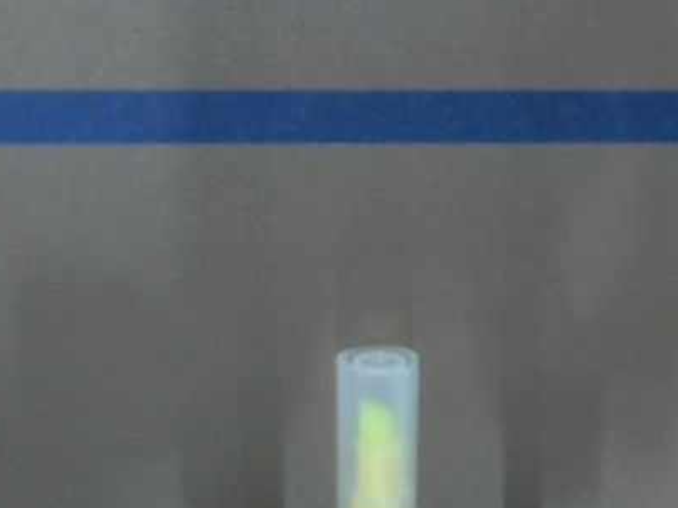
How far away from the viewer does the spot at pixel (x=376, y=471) sit?
Answer:
15.0 centimeters
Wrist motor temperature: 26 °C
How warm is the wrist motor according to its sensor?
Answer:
The wrist motor reads 26 °C.
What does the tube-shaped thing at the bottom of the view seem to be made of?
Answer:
It seems to be made of translucent plastic.
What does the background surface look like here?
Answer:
It is a plain grey surface with a straight blue stripe across it.
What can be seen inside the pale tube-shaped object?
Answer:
something yellow-green
What's the distance from my viewpoint to the spot at pixel (x=339, y=391)?
Answer:
15.1 centimeters
Find the distance between the spot at pixel (x=328, y=476) and the camera.
Answer:
16.0 centimeters
How far does the spot at pixel (x=376, y=471) sit from the spot at pixel (x=76, y=266)?
Answer:
6.9 centimeters
